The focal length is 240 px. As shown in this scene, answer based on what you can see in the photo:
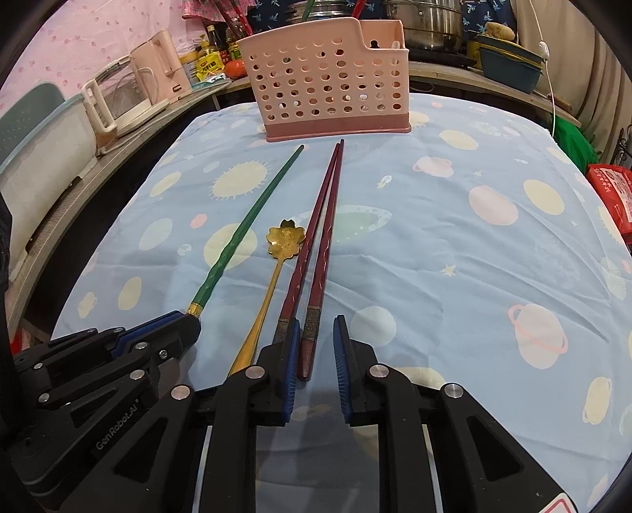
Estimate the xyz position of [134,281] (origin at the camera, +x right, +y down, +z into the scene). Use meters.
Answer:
(-0.168, 0.015, 0.178)

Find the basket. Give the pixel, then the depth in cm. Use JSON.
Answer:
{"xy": [327, 75], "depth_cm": 20.7}

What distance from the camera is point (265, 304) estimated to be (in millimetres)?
145

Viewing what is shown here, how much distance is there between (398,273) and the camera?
0.140 metres

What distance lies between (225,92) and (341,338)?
2.439 feet

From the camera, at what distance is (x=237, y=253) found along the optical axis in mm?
174

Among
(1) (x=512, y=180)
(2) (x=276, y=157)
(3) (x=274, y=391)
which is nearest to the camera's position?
(3) (x=274, y=391)

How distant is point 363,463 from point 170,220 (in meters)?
0.261

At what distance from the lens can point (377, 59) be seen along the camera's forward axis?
0.599 ft

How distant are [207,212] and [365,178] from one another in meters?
0.148

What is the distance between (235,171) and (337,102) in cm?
13.9

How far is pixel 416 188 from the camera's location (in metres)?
0.182

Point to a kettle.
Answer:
(118, 94)

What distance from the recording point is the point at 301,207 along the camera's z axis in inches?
7.50

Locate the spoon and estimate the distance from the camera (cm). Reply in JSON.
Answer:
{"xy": [276, 268], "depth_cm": 15.9}

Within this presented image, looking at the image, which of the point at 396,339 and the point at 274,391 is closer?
the point at 274,391

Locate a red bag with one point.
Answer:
(612,193)

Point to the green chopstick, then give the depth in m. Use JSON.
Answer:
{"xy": [245, 229], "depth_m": 0.187}

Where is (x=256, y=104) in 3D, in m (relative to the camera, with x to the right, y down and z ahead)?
(-0.127, -0.332, 0.416)

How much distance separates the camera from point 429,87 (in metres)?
0.494

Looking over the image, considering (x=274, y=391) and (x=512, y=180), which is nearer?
(x=274, y=391)

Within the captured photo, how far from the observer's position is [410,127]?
248 millimetres
